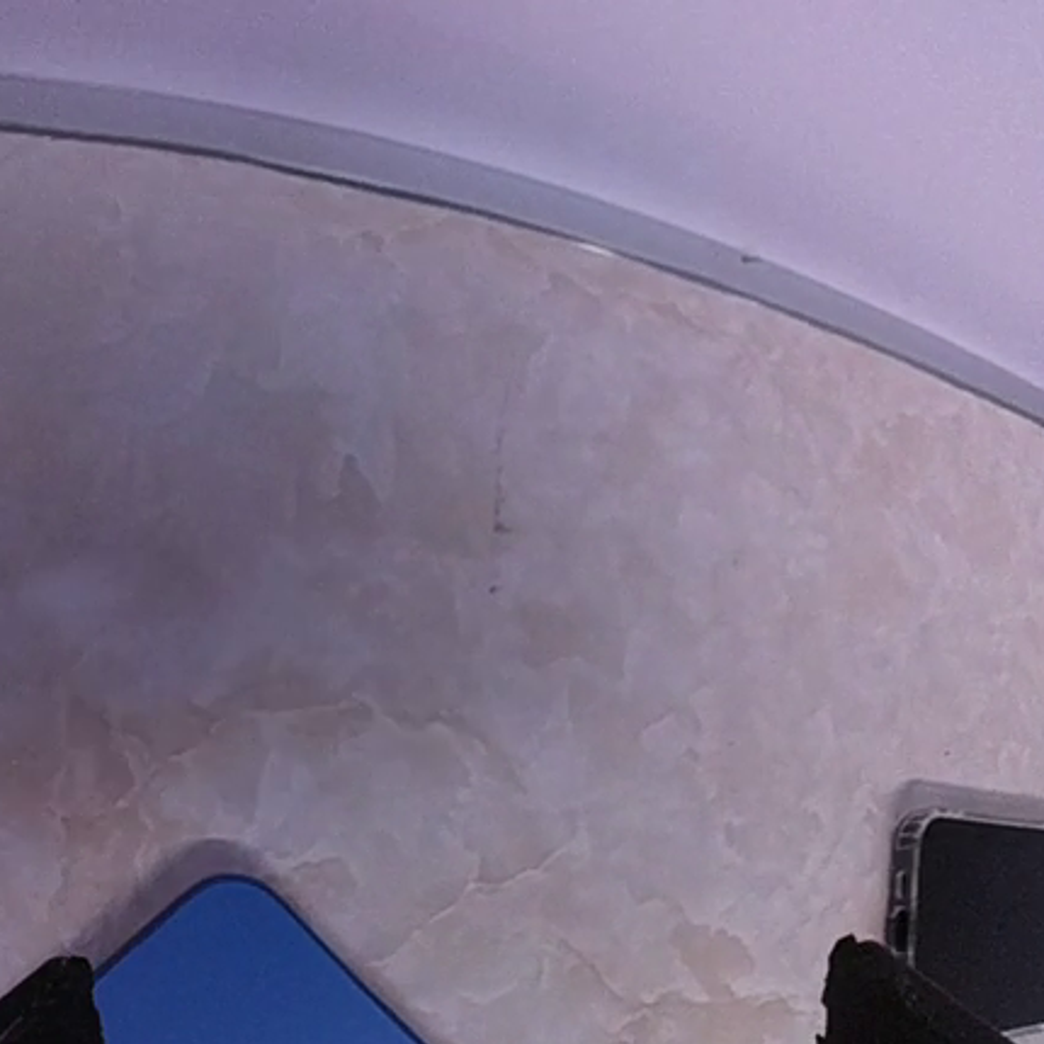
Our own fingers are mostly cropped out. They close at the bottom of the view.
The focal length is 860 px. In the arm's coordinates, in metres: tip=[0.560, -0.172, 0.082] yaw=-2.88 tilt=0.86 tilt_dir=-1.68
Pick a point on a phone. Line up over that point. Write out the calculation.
Phone: pixel (1001, 911)
Going straight down, the gripper lands at: (324, 956)
Gap right in the picture: about 0.218 m
Gap up in the picture: about -0.014 m, after correcting for the viewing angle (in raw pixels, the point is above the landing spot)
Picture right, in the arm's axes = (cos(yaw), sin(yaw)) = (cos(-2.88), sin(-2.88)) = (-0.966, -0.259)
Picture up, in the arm's axes = (-sin(yaw), cos(yaw)) = (0.259, -0.966)
Move = gap right * picture right + gap up * picture up = 0.218 * (-0.966, -0.259) + (-0.014) * (0.259, -0.966) = (-0.214, -0.043) m
Goal = tip + move = (0.560, -0.172) + (-0.214, -0.043) = (0.346, -0.215) m
Length of the move = sqrt((-0.214)^2 + (-0.043)^2) = 0.218 m
Lined up before the move (within 0.02 m)? 0.218 >= 0.02, so no
